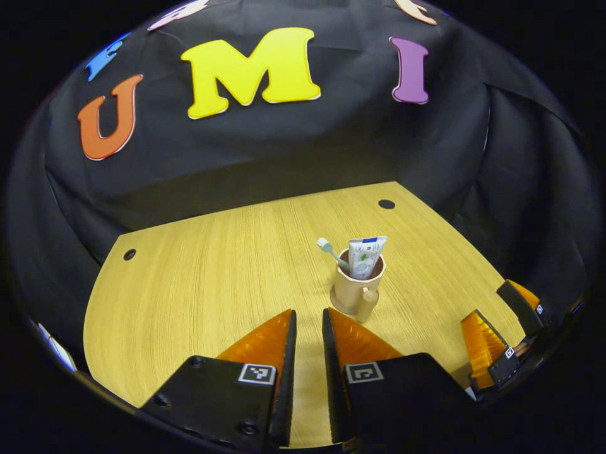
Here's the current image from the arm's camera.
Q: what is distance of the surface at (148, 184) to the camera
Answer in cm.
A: Around 38.6 cm.
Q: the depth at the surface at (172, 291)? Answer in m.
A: Around 0.372 m.
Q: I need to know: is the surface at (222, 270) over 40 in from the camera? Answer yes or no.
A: No.
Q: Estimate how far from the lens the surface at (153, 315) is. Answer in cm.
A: Around 32.1 cm.
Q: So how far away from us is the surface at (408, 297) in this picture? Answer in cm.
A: Around 33.0 cm.
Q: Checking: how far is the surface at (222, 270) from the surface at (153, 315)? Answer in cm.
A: Around 22.1 cm.
